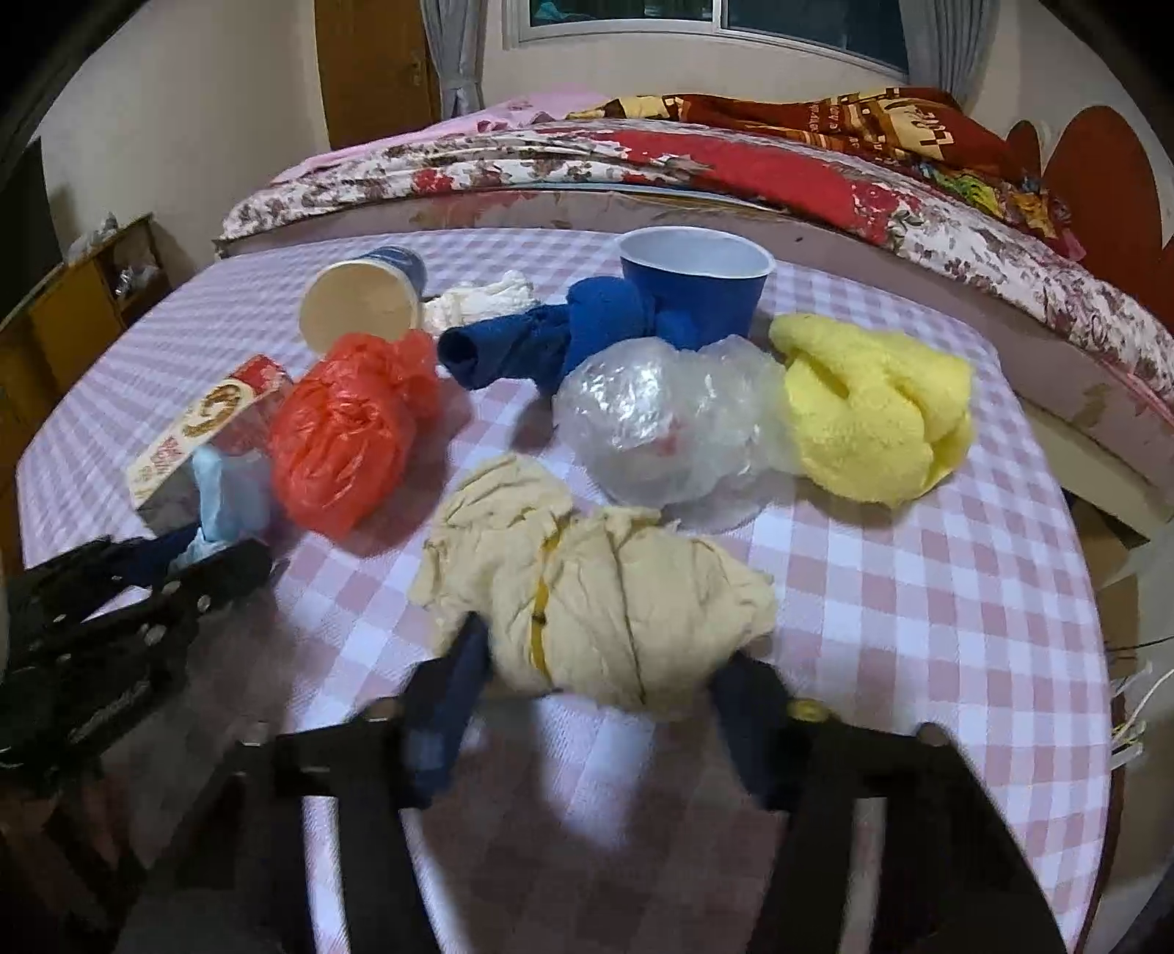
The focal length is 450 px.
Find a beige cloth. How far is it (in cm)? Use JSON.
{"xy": [650, 607], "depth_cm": 9.7}
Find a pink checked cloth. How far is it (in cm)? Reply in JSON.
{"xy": [596, 829], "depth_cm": 9.5}
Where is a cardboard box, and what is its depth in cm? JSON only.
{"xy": [230, 419], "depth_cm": 16.5}
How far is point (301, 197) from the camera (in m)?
0.477
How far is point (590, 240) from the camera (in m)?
0.348
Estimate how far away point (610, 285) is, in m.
0.182
